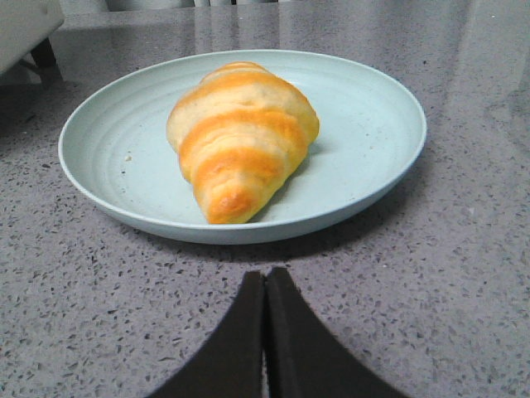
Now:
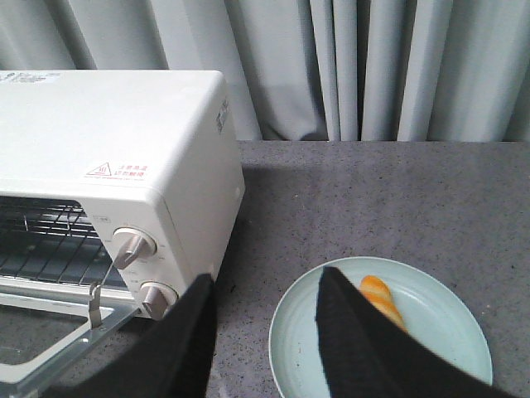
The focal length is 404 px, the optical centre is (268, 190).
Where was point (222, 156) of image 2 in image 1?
out of view
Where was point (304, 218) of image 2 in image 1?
[156, 56]
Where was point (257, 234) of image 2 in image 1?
[84, 72]
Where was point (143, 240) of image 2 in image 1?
out of view
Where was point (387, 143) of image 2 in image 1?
[266, 3]
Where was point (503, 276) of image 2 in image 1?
[415, 70]
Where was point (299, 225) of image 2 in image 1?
[148, 62]
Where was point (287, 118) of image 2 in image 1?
out of view
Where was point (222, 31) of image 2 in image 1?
out of view
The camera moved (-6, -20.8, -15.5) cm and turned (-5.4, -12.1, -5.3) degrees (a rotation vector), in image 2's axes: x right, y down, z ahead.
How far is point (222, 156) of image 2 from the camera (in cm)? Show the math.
In image 1: out of view, so can't triangulate
Depth ≈ 44.3 cm
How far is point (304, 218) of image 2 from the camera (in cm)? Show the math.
In image 1: (156, 56)
Lens distortion: small
Without the rotation = (156, 56) rotated by (5.4, 12.1, 5.3) degrees = (256, 11)
Shift in y = 11 - 218 = -207 px
Pixels from centre = 11 - 190 = -179 px
Depth = (focal length · move down - pixels from centre · move ahead) / shift = (404 · (-20.8) - (-179) · (-15.5)) / (-207) = (-8403.2 - 2774.5) / (-207) = -11177.7 / (-207) = 54.0 cm
